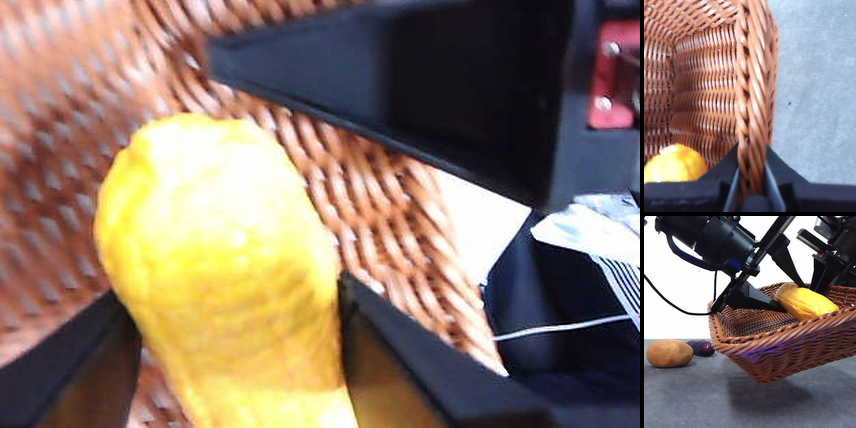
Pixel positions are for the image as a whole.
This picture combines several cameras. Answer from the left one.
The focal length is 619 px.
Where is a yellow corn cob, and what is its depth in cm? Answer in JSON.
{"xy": [223, 276], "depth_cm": 13.3}
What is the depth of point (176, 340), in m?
0.144
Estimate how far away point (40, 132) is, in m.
0.189
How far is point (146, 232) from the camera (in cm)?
13.2
